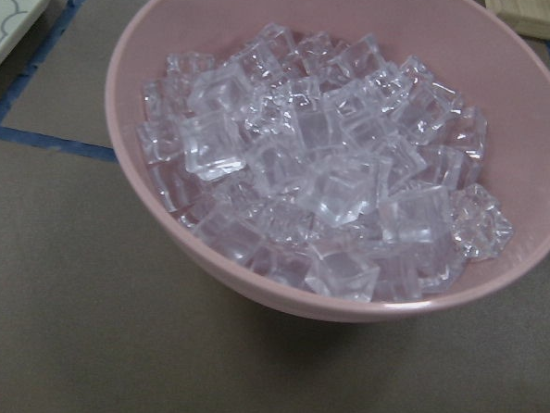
how far away is the spot at pixel (403, 99) from the camera in this shot
No need to be exact. Depth: 229 millimetres.
Which is nearer to the camera, would you say: the spot at pixel (243, 287) or the spot at pixel (393, 322)? It's the spot at pixel (243, 287).
Not the pixel distance, the real one: how far is the spot at pixel (403, 99) from the spot at pixel (312, 31)? No need to be exact. It comes to 69 millimetres.
Give the range difference of the spot at pixel (312, 31) relative to the spot at pixel (325, 228). No need to be exact. About 63 millimetres.
Report the depth value at the spot at pixel (371, 127). No need to be exact. About 217 millimetres from the camera.
Give me the depth of the spot at pixel (481, 382). No need to be exact. Estimated at 221 millimetres.
